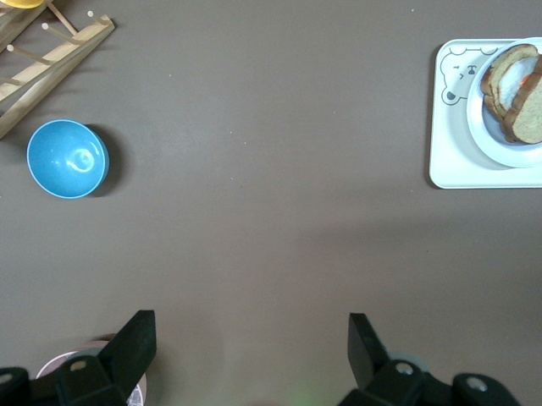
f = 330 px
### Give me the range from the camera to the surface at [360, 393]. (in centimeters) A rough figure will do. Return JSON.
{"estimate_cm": 9}

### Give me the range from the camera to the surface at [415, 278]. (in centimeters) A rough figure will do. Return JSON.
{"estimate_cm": 65}

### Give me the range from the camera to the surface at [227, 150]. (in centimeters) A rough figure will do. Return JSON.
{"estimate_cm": 61}

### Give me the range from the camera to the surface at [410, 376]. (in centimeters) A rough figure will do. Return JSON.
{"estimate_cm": 10}

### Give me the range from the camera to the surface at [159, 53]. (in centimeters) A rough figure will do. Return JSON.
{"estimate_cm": 59}

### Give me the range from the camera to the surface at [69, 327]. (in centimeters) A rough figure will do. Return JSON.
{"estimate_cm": 66}

